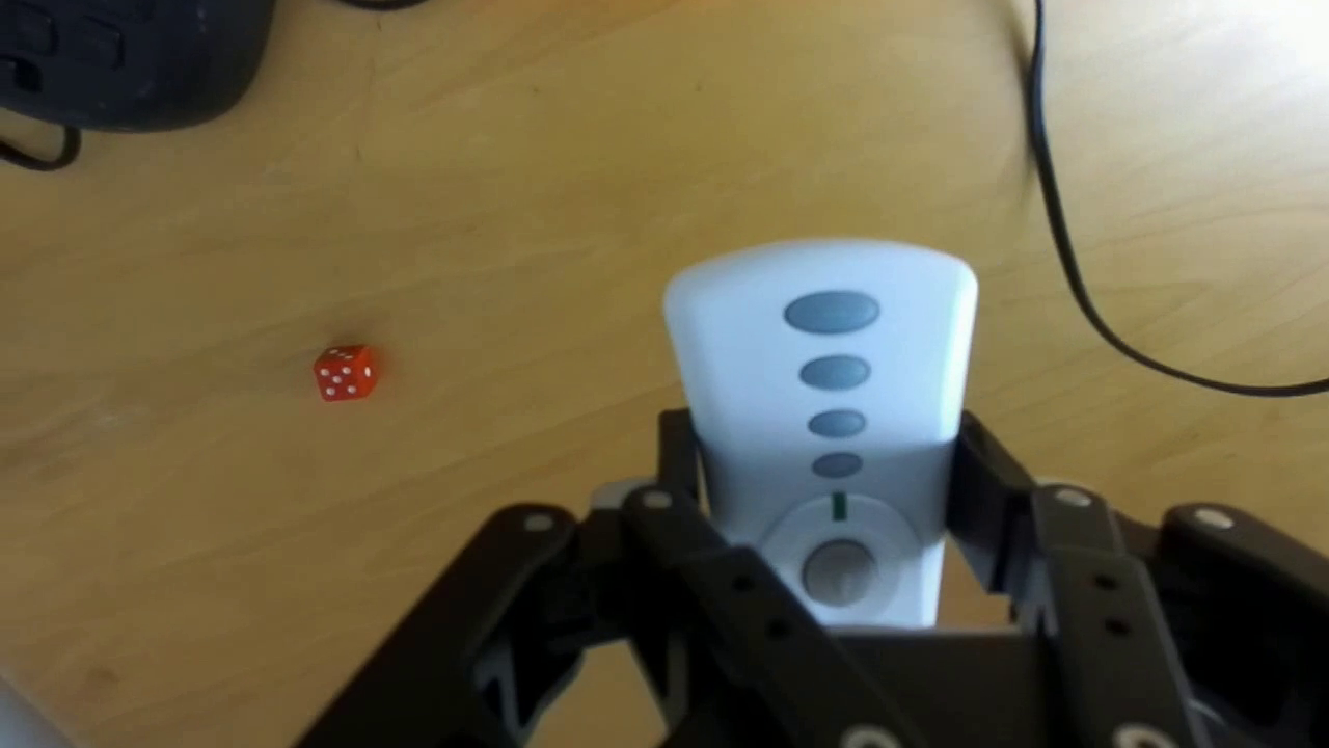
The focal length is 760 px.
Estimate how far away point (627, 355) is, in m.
0.290
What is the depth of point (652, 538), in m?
0.112
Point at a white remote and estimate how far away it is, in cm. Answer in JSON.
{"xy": [831, 401], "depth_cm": 14.3}
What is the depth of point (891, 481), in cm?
14.8
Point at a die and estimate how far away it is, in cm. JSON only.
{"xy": [346, 374], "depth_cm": 26.8}
